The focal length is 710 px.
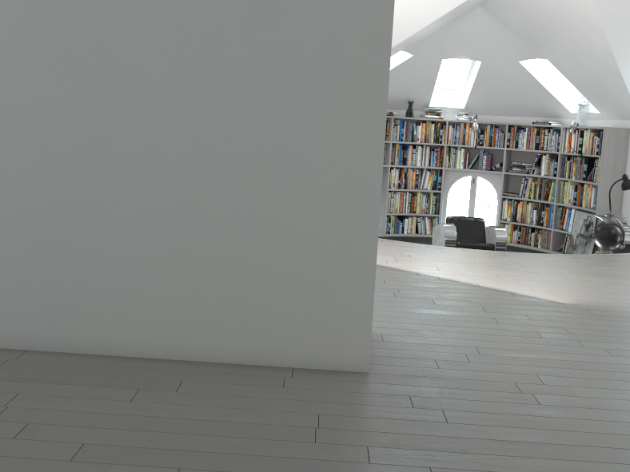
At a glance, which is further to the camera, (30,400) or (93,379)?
(93,379)

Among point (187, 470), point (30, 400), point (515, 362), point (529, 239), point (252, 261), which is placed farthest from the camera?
point (529, 239)

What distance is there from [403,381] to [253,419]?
841 millimetres

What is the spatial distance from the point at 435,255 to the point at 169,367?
3886mm

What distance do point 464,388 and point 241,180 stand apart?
141 centimetres

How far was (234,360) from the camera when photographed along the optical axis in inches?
136

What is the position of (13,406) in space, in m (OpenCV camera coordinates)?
(-1.18, 0.67, 2.82)

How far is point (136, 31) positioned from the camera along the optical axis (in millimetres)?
3222

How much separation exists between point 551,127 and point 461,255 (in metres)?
4.89

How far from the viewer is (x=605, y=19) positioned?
703 centimetres

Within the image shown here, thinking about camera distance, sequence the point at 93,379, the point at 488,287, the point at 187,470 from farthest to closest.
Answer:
the point at 488,287, the point at 93,379, the point at 187,470

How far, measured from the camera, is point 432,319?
4.47 meters

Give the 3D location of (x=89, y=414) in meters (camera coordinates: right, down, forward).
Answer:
(-0.88, 0.69, 2.80)

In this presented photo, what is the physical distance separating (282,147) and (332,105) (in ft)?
1.00

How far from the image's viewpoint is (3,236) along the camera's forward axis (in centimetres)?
339

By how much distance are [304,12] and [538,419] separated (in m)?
2.05

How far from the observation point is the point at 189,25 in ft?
10.5

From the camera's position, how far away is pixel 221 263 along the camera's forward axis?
3.39m

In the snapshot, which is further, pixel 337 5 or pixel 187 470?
pixel 337 5

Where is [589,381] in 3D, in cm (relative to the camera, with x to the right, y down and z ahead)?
(135, 71, 353)

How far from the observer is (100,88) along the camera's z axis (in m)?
3.27

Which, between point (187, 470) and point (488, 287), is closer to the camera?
point (187, 470)

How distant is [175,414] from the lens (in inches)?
112
